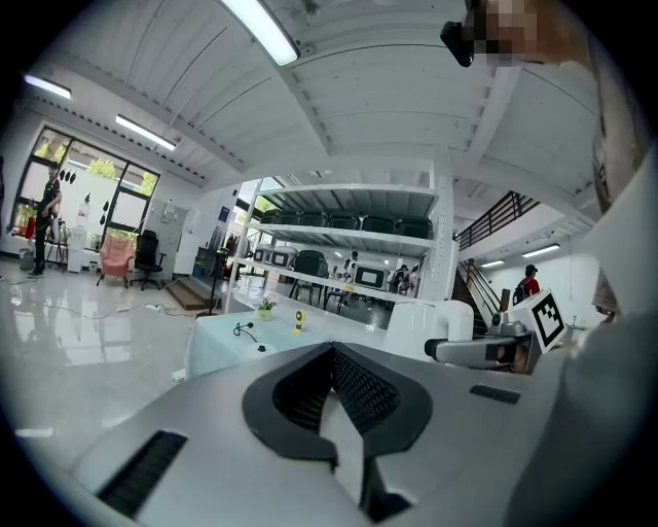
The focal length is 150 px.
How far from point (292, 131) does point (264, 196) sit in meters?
1.091

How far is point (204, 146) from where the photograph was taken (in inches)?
73.20

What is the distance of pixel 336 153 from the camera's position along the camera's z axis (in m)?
1.972

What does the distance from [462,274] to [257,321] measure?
675.3 cm

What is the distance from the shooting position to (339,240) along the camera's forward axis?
5.249ft

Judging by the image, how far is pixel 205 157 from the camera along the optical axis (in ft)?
7.989

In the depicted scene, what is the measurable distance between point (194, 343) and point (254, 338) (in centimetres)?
38.7

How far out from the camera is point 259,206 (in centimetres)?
551.1

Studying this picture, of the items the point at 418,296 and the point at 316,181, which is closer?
the point at 418,296

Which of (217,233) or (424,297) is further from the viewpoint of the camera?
(217,233)

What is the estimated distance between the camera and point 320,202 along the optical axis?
68.73 inches

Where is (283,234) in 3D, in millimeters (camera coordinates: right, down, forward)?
(-590, -381, 1929)

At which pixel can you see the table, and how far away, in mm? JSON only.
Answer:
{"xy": [222, 339], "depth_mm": 639}

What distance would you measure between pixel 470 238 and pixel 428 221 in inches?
220.45

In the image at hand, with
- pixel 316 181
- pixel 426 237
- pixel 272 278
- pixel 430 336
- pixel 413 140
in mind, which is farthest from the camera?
pixel 272 278

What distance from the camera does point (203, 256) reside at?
11.701 feet

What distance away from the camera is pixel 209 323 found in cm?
73.0

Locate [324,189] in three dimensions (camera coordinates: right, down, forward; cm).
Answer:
(-4.7, -70.7, 140.0)
